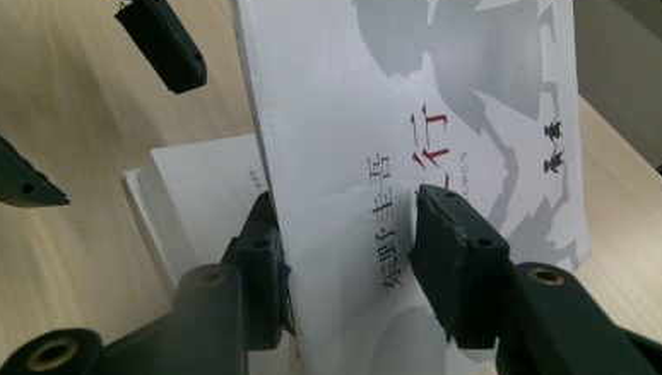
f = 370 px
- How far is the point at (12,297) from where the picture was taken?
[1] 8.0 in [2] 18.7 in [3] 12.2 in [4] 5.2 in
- 4
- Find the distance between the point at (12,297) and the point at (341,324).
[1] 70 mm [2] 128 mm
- 2
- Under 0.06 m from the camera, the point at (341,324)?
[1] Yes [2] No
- 2
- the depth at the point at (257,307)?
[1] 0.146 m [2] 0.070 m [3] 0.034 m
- 2
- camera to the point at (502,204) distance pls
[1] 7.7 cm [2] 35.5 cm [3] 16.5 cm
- 3
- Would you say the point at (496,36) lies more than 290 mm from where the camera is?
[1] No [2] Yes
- 1
